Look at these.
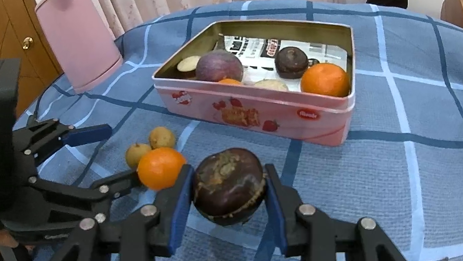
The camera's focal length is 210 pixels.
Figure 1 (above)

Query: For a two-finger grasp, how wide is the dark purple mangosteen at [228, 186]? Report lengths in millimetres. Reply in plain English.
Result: The dark purple mangosteen at [228, 186] is approximately 37 millimetres in width.
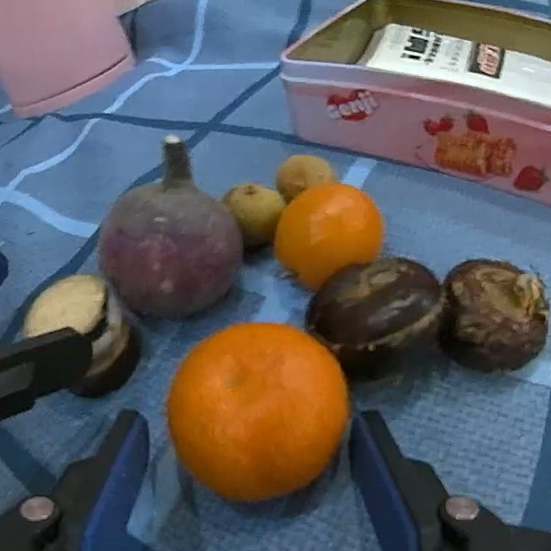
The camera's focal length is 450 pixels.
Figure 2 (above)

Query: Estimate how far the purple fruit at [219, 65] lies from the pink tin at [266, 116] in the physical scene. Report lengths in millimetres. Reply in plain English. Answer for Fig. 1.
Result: The distance of the pink tin at [266, 116] from the purple fruit at [219, 65] is about 75 millimetres.
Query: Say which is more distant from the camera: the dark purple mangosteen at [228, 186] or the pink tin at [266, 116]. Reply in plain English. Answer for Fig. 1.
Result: For the dark purple mangosteen at [228, 186] versus the pink tin at [266, 116], the deeper object is the pink tin.
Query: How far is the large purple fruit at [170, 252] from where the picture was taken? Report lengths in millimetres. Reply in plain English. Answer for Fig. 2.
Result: In camera coordinates, the large purple fruit at [170, 252] has a depth of 139 millimetres.
